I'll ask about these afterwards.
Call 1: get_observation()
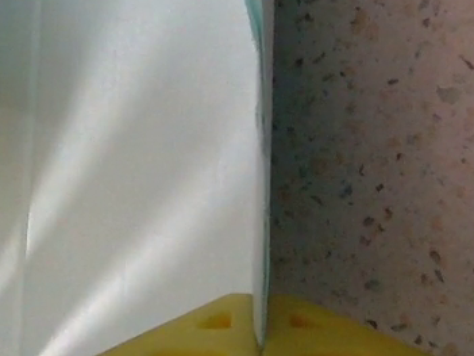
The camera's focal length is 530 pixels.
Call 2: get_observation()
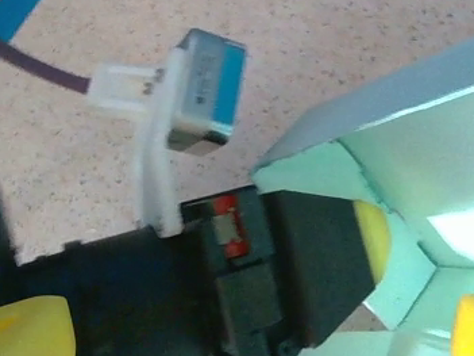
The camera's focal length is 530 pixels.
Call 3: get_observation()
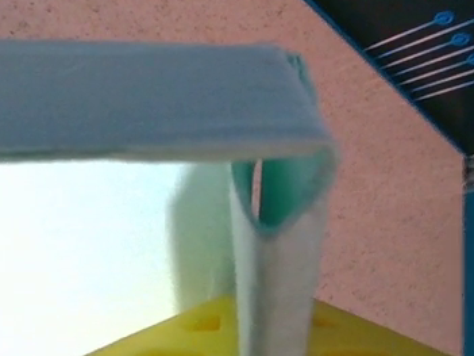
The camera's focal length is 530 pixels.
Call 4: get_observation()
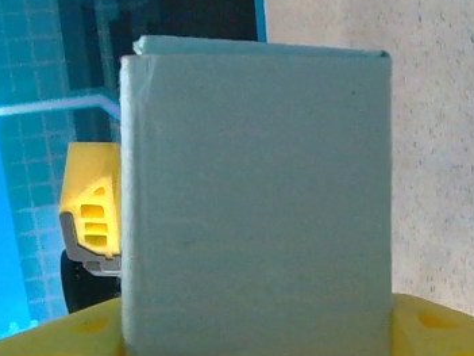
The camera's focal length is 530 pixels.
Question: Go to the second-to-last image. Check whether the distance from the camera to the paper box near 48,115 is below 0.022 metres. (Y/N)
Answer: N

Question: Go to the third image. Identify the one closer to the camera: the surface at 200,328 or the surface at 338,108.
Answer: the surface at 200,328

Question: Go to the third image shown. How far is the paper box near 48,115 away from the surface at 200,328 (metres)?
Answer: 0.042 metres

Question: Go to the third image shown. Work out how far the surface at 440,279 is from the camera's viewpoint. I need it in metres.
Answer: 0.594 metres

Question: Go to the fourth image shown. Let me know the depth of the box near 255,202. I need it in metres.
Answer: 0.076 metres

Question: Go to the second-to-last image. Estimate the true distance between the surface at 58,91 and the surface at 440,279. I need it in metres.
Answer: 0.604 metres

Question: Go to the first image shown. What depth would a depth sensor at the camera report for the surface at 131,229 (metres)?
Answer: 0.150 metres

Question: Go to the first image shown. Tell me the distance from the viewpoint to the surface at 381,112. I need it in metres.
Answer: 0.113 metres

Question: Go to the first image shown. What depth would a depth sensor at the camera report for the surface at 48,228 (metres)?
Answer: 0.171 metres

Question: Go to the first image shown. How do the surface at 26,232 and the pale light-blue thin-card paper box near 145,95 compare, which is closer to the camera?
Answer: the pale light-blue thin-card paper box near 145,95

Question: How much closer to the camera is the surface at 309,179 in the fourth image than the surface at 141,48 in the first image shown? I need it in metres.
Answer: 0.071 metres

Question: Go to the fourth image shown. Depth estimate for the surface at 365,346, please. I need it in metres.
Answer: 0.080 metres

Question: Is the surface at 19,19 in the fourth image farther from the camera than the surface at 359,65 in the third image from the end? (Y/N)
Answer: Y

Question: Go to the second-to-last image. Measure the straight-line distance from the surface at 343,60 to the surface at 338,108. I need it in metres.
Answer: 0.058 metres

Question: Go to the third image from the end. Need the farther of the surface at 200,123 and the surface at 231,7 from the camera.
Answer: the surface at 231,7

